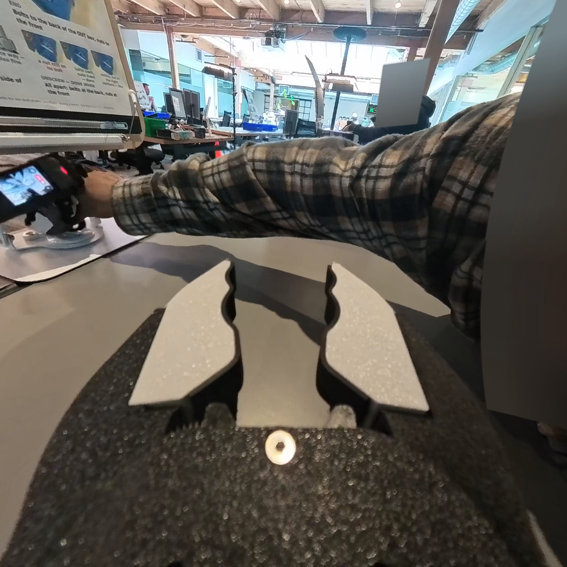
Query: From where this photo was taken, how far away is the spot at pixel (90, 311) (m)?
Result: 0.279 meters.
Query: If I'm looking through this camera, how far away is the spot at pixel (457, 279) (m)?
Result: 0.218 meters.
Query: Is the spot at pixel (347, 40) more remote from the camera than the spot at pixel (51, 143)? (yes/no)
Result: Yes.
Query: Compare the depth of the spot at pixel (176, 261) and the spot at pixel (383, 174); which is closer to the camera?
Result: The spot at pixel (383, 174).
